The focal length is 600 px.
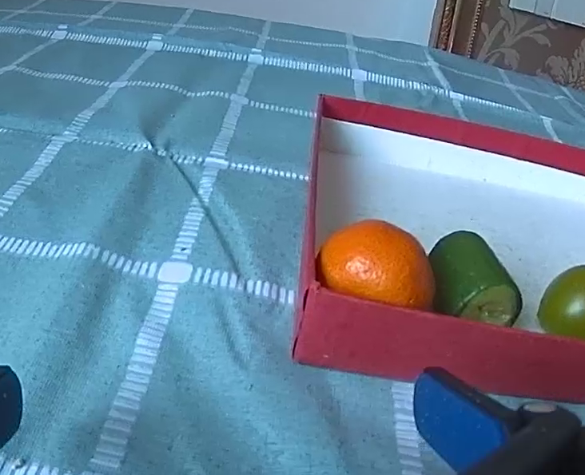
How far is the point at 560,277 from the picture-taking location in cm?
23.0

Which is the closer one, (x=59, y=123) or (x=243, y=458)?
(x=243, y=458)

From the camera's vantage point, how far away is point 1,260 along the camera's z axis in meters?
0.219

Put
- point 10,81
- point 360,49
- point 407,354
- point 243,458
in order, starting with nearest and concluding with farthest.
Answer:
1. point 243,458
2. point 407,354
3. point 10,81
4. point 360,49

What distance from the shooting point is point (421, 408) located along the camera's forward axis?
0.134 meters

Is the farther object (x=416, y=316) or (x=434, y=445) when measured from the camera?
(x=416, y=316)

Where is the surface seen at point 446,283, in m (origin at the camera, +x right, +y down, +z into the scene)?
(0.058, 0.017, 0.218)

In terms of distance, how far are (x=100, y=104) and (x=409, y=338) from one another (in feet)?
0.874

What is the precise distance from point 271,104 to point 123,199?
0.568 ft

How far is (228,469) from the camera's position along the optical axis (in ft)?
0.529

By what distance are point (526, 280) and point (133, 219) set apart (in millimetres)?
186

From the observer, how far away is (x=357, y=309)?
0.186 meters

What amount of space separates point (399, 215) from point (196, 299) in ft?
0.405

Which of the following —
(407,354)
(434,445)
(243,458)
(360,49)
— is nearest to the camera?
(434,445)

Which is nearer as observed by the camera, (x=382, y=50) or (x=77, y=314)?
(x=77, y=314)

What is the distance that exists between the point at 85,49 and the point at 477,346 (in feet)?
1.352

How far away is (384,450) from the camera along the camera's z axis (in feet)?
0.583

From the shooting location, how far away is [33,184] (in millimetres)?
271

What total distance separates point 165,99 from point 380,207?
17.6 cm

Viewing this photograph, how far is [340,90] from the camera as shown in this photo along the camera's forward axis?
471mm

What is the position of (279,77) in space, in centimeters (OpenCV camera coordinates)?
(-0.9, -12.9, 47.0)

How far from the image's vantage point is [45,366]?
0.176m

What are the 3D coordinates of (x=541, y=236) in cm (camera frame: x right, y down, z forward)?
(13.8, 0.0, 30.9)
